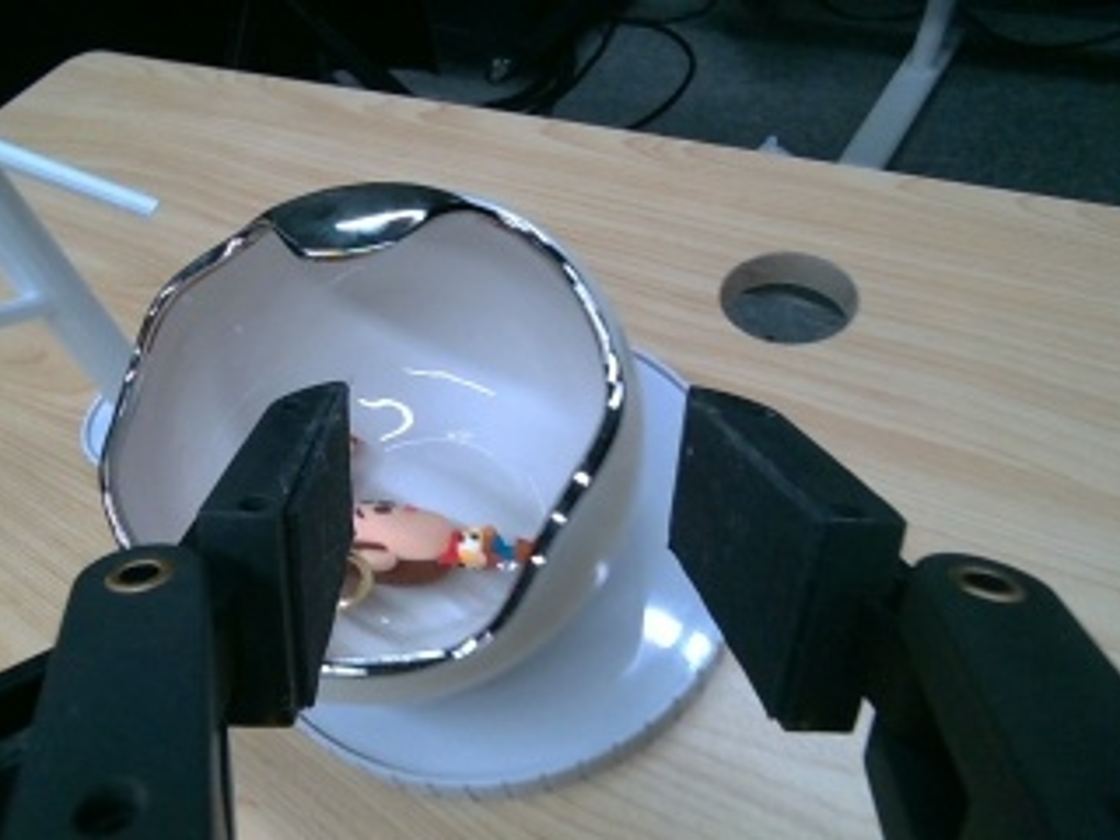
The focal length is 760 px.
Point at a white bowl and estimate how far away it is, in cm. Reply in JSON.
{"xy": [390, 288], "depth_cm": 23.2}
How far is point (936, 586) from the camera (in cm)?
6.6
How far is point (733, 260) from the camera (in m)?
0.308
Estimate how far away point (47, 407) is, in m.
0.340
